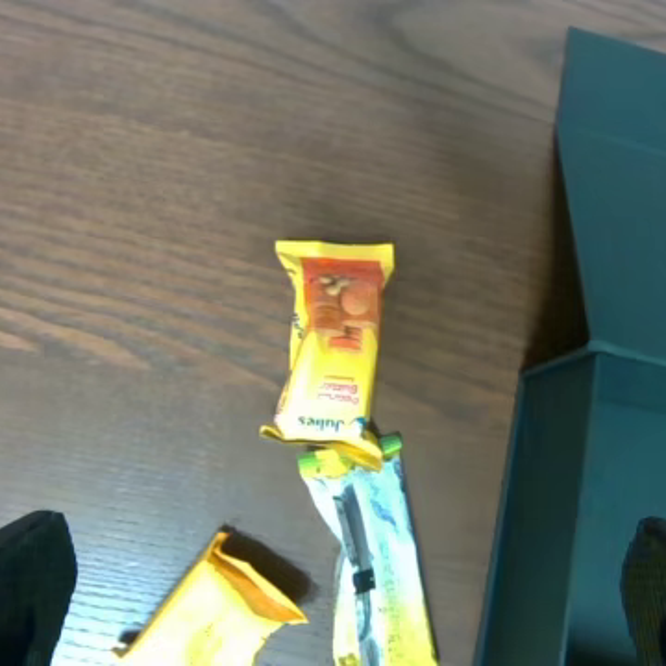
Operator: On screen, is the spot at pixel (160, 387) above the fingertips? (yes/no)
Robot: Yes.
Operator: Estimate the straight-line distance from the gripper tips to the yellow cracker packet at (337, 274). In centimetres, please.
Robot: Approx. 23 cm.
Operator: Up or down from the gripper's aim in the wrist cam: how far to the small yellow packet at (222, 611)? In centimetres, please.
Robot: Down by 17 cm.
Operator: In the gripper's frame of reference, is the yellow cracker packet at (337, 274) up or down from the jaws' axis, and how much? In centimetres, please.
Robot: Down by 4 cm.
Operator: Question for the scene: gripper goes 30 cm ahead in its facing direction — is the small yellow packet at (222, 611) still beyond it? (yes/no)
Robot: No.
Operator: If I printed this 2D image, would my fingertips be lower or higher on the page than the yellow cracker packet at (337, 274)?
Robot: Lower.
